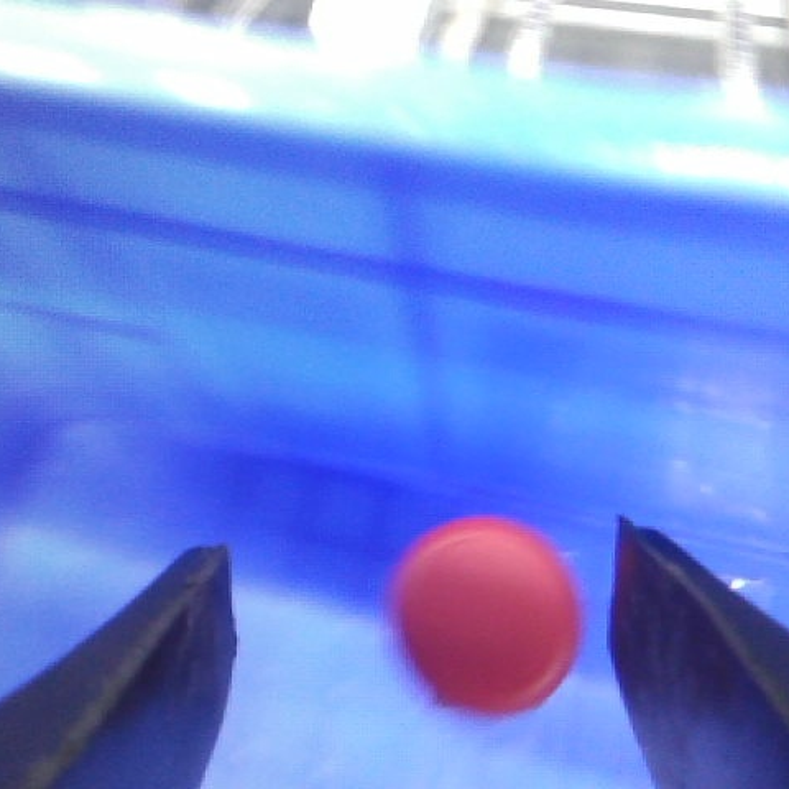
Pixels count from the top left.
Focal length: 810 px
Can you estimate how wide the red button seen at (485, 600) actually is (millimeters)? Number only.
38

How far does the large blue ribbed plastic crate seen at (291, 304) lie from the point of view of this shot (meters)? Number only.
0.171

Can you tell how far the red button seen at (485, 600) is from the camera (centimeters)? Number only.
17.4

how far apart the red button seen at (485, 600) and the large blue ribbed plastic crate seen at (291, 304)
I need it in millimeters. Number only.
76

